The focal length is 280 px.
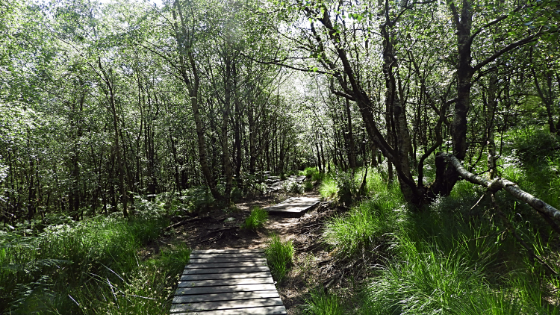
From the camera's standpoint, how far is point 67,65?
41.4 feet

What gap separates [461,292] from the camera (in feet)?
9.25

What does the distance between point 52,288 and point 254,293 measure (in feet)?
9.57

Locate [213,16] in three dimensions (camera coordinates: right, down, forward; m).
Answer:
(-2.55, -5.38, 10.68)

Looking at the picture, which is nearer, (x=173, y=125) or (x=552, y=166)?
(x=552, y=166)

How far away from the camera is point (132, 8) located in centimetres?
1083

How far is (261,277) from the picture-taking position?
4.77 meters

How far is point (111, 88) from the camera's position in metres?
10.9

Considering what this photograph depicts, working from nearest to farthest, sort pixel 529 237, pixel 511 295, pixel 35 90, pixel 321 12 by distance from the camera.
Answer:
1. pixel 511 295
2. pixel 529 237
3. pixel 321 12
4. pixel 35 90

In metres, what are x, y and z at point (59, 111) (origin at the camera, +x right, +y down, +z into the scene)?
(-11.62, -2.42, 14.73)

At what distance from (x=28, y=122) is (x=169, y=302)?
9979mm

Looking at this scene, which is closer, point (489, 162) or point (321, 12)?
point (321, 12)

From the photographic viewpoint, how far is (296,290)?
4.66 metres

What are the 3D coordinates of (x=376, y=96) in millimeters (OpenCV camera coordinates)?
(3671, -2310, 10617)

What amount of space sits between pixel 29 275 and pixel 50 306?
39.8 inches

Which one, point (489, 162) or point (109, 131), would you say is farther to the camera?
point (109, 131)

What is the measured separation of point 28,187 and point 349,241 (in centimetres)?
1814

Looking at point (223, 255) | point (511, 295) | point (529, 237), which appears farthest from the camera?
point (223, 255)

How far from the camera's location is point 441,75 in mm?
7461

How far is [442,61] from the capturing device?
739cm

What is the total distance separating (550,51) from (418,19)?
2.61 metres

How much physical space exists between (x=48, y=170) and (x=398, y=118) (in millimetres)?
18106

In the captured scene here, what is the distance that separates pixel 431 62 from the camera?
27.5 feet
